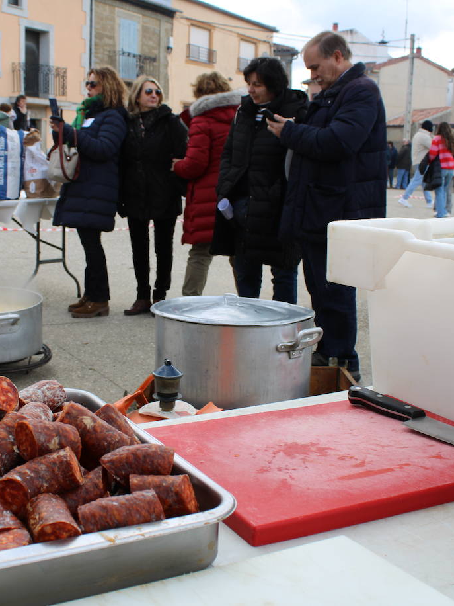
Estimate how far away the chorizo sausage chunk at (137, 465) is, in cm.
115.2
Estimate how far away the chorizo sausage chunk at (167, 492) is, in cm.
108.9
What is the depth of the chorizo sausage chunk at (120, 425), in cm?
132.0
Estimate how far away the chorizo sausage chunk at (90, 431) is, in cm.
122.6
